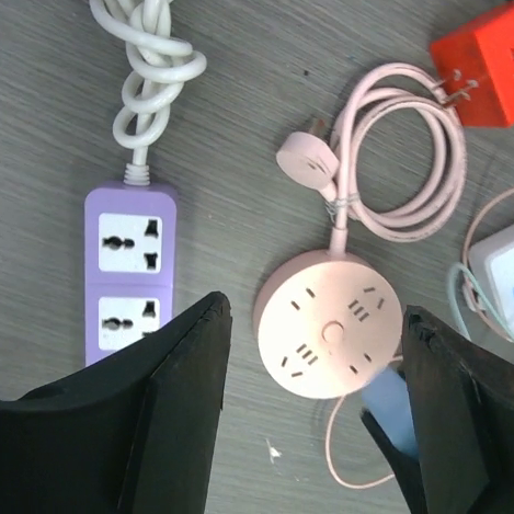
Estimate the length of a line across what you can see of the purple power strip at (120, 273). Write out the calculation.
True size ≈ 4.9 cm
Edge pixels: (84, 273), (173, 273)
Apparent size = 173 - 84 = 89 px
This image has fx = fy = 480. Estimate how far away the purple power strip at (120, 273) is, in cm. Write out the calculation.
Distance = focal length × true size / apparent size = 480 × 4.9 / 89 = 26.4 cm
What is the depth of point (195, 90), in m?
0.286
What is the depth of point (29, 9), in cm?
25.4
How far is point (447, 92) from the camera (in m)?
0.322
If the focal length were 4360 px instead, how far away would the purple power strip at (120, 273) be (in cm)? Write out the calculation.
Distance = focal length × true size / apparent size = 4360 × 4.9 / 89 = 240.0 cm
